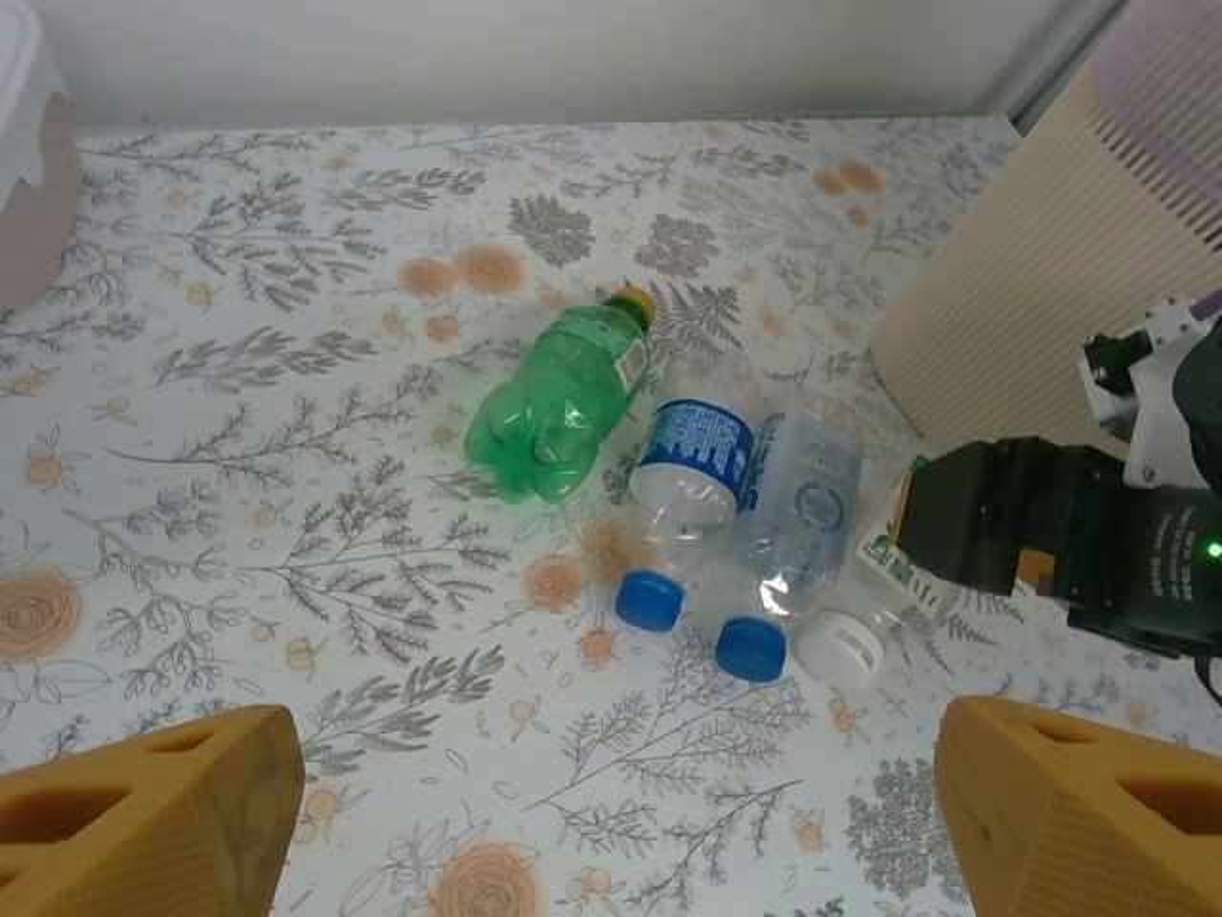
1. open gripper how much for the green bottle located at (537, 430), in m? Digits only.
0.055
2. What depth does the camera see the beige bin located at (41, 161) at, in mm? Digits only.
342
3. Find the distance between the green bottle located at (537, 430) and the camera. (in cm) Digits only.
34.3
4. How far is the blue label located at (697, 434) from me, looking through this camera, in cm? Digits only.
37.9
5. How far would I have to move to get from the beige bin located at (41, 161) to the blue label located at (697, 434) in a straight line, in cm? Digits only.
33.2
